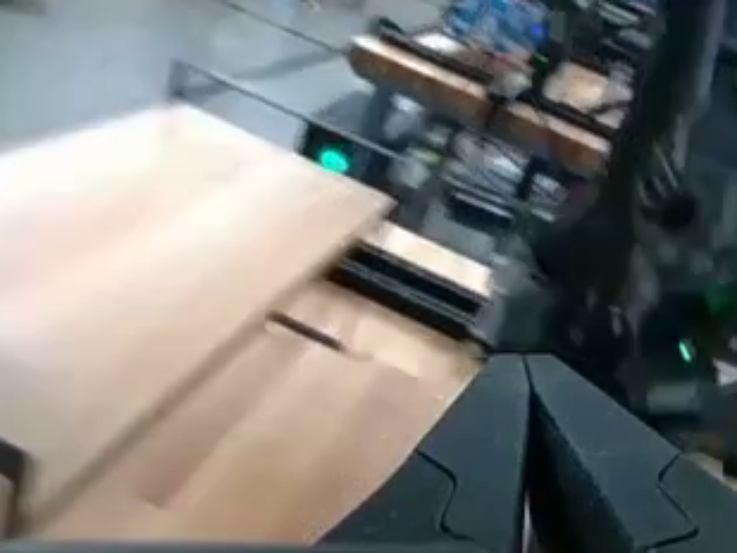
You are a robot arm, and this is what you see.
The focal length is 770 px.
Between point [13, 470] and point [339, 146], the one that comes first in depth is point [13, 470].
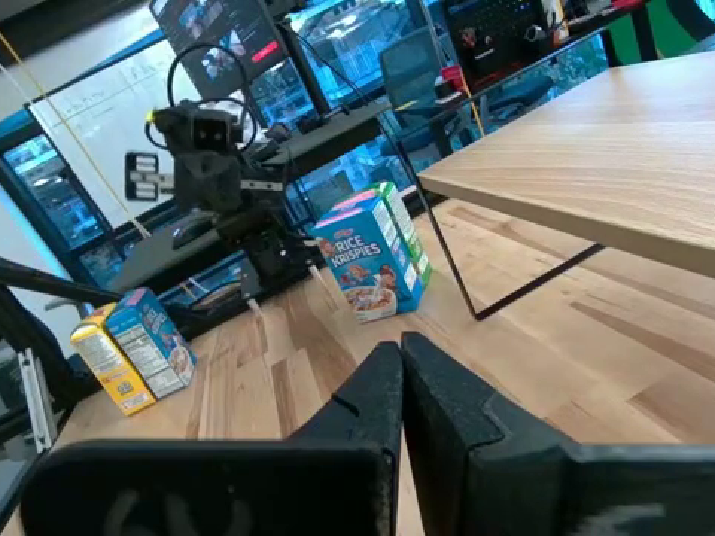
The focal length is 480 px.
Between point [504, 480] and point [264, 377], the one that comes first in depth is point [504, 480].
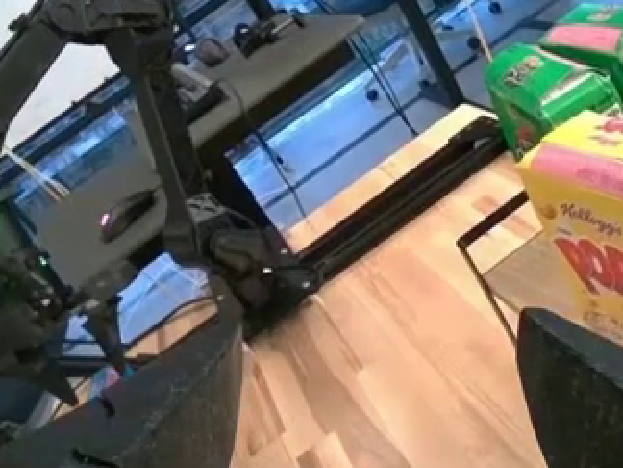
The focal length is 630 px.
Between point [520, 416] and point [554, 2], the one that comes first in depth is point [520, 416].
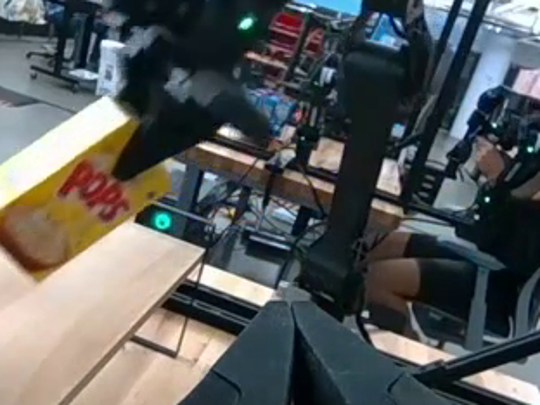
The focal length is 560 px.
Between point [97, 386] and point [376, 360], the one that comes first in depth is point [376, 360].
